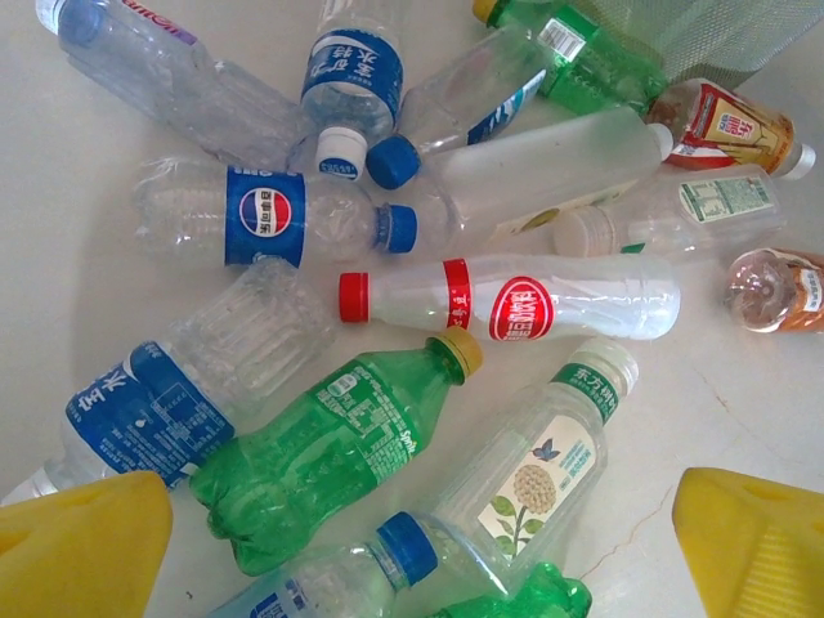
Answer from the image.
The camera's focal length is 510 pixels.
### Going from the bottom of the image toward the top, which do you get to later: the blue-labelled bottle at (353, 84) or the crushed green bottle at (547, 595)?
The blue-labelled bottle.

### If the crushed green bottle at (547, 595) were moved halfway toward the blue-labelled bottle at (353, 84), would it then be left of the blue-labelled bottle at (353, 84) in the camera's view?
No.

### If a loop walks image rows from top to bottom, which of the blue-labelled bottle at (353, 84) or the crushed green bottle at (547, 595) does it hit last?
The crushed green bottle.

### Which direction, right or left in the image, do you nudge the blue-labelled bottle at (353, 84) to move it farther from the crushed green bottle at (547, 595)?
Left.

